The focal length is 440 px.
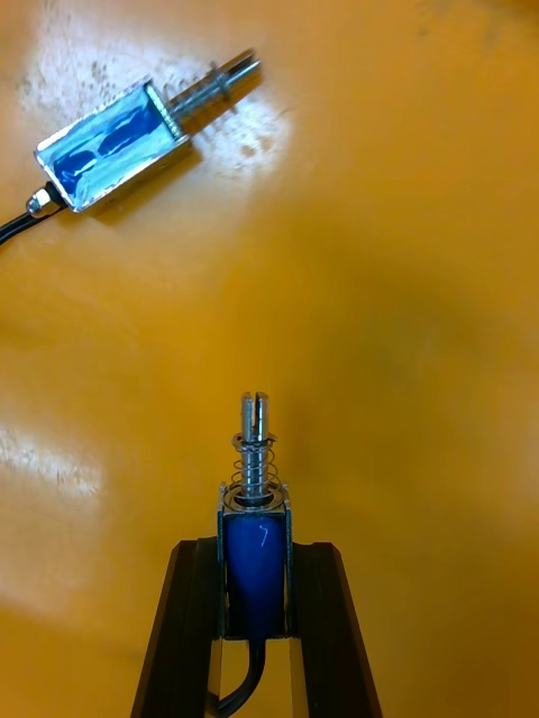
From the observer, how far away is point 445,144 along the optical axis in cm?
10.6

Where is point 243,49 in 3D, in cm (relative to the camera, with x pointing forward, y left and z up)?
(10.2, 0.4, 6.9)

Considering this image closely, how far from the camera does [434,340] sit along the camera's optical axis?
0.386 feet

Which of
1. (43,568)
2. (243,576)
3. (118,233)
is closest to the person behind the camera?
(243,576)

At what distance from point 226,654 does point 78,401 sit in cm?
9.7

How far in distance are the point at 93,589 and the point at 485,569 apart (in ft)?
0.401

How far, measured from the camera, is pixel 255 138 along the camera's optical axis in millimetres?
106

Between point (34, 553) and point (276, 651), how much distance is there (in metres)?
0.084

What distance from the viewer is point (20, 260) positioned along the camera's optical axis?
11.4 cm

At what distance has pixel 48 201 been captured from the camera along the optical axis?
98mm

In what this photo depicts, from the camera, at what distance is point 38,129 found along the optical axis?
0.348ft

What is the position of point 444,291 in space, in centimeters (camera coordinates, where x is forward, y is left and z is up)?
(11.5, -4.8, 1.5)

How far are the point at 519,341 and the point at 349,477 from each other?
0.059m

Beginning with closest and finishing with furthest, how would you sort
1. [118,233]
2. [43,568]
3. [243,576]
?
[243,576] < [118,233] < [43,568]

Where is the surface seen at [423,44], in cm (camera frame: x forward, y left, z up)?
(10.1, -3.8, 7.0)

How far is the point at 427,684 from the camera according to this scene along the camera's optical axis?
0.145 meters

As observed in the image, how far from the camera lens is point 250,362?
4.72 inches

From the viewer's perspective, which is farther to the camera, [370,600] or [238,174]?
[370,600]

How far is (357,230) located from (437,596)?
0.115 meters

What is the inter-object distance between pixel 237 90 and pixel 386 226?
0.159ft

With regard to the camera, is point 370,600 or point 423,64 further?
point 370,600

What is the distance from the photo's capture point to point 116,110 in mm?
93
